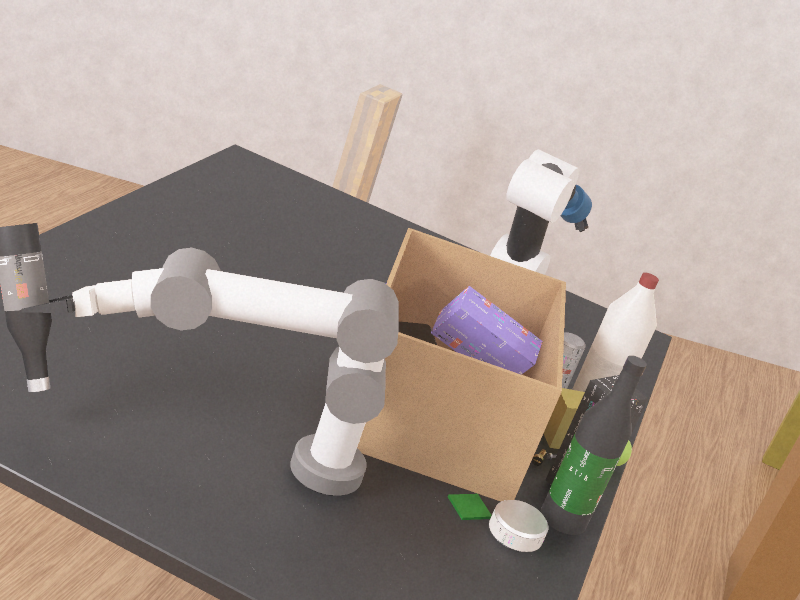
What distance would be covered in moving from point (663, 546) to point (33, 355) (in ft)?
7.715

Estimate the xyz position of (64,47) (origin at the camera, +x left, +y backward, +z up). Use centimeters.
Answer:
(126.5, -424.2, 95.2)

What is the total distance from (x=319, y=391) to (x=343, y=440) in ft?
0.873

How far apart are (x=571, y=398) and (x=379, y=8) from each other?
2571 millimetres

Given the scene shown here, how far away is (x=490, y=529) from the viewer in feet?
5.522

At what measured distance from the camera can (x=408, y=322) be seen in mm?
2034

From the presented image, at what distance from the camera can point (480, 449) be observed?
172.9 cm

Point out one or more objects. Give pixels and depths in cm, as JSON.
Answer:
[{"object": "can", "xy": [518, 526], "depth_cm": 166.0}]

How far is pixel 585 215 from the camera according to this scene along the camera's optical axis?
2.567 m

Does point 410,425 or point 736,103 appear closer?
point 410,425

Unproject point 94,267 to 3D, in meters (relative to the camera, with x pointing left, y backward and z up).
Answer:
(0.547, -2.014, 0.058)

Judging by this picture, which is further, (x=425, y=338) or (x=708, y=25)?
(x=708, y=25)

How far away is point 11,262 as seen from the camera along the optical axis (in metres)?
1.526

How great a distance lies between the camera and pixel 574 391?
6.436 feet

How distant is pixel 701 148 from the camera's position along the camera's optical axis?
438.3cm

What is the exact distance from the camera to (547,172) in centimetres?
216.1

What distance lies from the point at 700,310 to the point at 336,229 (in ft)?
8.691

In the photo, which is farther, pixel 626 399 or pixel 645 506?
pixel 645 506
